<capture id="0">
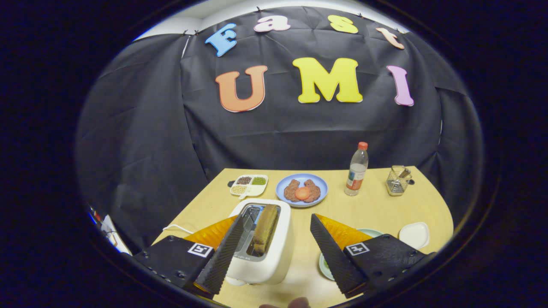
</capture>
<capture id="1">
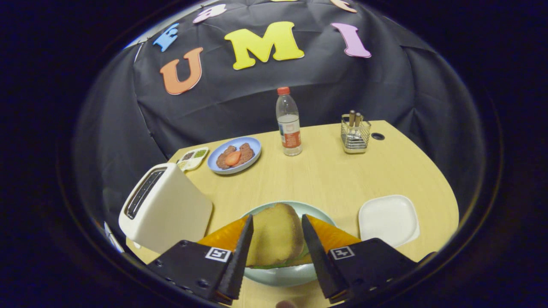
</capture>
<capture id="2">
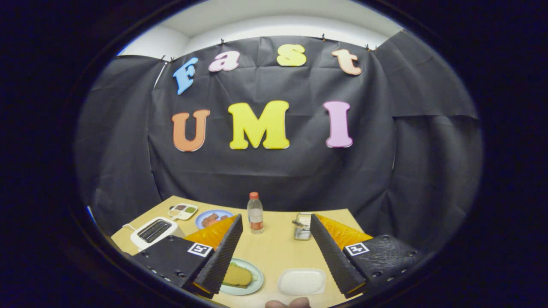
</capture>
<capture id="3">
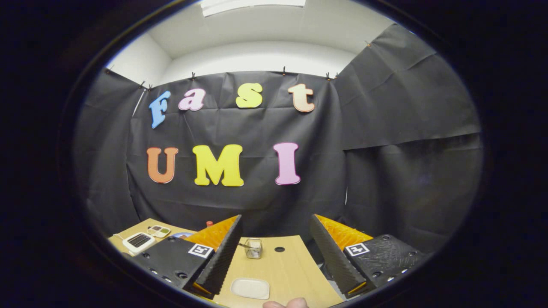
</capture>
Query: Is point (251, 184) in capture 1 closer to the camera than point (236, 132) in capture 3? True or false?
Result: True.
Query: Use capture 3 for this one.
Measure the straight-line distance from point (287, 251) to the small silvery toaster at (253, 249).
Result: Approximately 182 mm.
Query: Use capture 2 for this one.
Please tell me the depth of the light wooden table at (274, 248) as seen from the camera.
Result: Approximately 411 mm.
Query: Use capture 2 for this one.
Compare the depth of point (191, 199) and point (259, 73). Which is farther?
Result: Point (191, 199).
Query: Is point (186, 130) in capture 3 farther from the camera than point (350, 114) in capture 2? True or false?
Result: True.
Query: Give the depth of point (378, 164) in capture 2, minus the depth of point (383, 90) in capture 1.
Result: 183 mm.
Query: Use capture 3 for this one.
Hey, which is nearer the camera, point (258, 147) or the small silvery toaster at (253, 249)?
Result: The small silvery toaster at (253, 249).
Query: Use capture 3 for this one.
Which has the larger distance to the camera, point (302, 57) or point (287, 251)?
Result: Point (302, 57).
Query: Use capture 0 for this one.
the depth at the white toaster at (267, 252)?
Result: Approximately 162 mm.
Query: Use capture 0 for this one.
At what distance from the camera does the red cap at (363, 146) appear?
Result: Approximately 394 mm.
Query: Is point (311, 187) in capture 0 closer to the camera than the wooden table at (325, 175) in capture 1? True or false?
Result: False.
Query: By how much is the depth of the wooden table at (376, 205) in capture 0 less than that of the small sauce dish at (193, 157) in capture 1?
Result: 167 mm.
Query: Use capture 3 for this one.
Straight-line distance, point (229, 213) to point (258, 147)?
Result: Approximately 558 mm.
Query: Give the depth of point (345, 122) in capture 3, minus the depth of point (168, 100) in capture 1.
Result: 279 mm.
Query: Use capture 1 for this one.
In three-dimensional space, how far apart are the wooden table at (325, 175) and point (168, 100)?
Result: Approximately 953 mm.
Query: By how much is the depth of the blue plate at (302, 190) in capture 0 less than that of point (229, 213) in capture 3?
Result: 300 mm.
